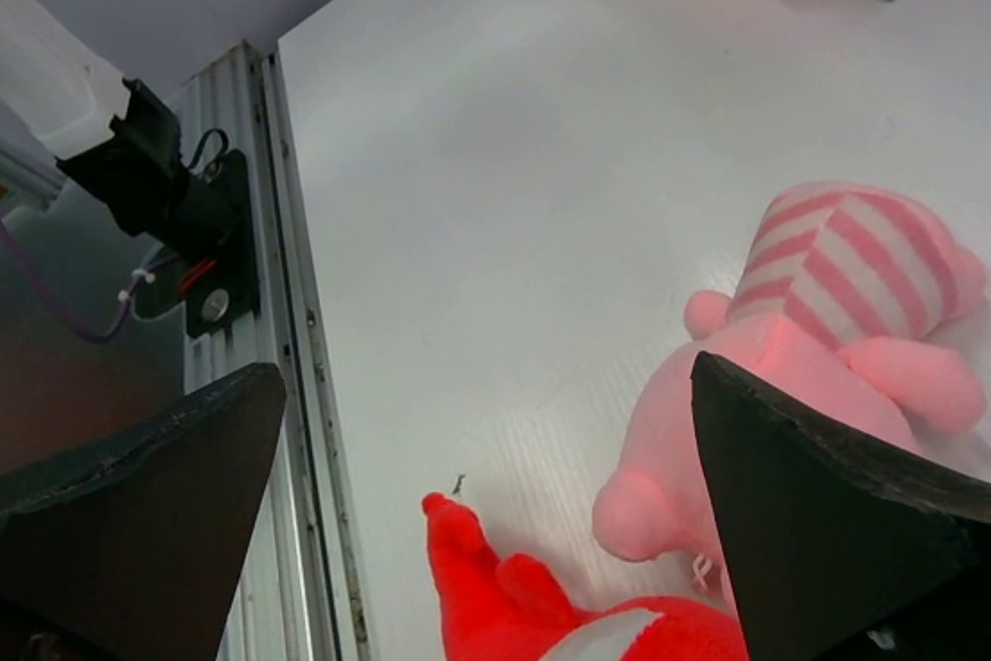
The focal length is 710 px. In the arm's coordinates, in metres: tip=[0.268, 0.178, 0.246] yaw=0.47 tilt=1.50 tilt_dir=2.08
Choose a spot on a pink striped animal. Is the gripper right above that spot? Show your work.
Pink striped animal: at (855, 272)
Where the gripper would land: (699, 578)
Error right in the picture ≈ 0.091 m
Error up in the picture ≈ 0.097 m
Picture right, in the arm's axes = (cos(yaw), sin(yaw)) = (cos(0.47), sin(0.47)) = (0.892, 0.453)
Picture up, in the arm's axes = (-sin(yaw), cos(yaw)) = (-0.453, 0.892)
Move = error right × picture right + error up × picture up = 0.091 × (0.892, 0.453) + 0.097 × (-0.453, 0.892) = (0.037, 0.128) m
Target = tip + move = (0.268, 0.178) + (0.037, 0.128) = (0.305, 0.306) m
Distance to move = √(0.037² + 0.128²) = 0.133 m
Lined up (within 0.02 m)? 0.133 ≥ 0.02, so no
